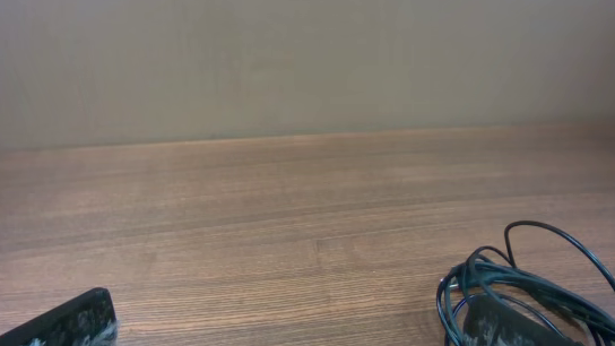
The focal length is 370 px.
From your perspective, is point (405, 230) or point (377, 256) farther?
point (405, 230)

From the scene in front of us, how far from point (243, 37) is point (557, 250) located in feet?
1.586

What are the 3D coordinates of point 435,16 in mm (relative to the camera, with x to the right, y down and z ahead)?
(200, -244, 581)

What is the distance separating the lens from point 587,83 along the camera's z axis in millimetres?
681

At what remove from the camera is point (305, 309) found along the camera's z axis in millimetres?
307

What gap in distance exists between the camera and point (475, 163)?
1.794 ft

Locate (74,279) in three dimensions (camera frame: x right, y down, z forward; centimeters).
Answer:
(-21.8, 10.0, 33.0)

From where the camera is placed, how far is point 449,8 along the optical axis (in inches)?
22.76

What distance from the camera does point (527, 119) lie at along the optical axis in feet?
2.294

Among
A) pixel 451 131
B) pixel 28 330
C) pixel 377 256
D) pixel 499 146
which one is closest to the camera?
pixel 28 330

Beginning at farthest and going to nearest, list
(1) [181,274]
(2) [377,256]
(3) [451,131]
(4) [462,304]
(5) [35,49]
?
(3) [451,131], (5) [35,49], (2) [377,256], (1) [181,274], (4) [462,304]

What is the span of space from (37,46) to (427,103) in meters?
0.616

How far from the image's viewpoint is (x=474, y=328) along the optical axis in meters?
0.093

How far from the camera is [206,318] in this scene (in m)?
0.297

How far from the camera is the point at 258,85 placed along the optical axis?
59.1 centimetres

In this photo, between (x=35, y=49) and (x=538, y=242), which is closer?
(x=538, y=242)

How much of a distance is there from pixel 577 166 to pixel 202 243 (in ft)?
1.745

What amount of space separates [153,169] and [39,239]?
0.172 meters

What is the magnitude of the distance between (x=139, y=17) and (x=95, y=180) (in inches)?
9.38

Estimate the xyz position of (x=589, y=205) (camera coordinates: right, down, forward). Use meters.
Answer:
(0.344, 0.039, 0.454)

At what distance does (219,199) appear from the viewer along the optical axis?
45.3 centimetres

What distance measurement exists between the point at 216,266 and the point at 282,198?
13.4 cm

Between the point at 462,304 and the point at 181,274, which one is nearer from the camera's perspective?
the point at 462,304
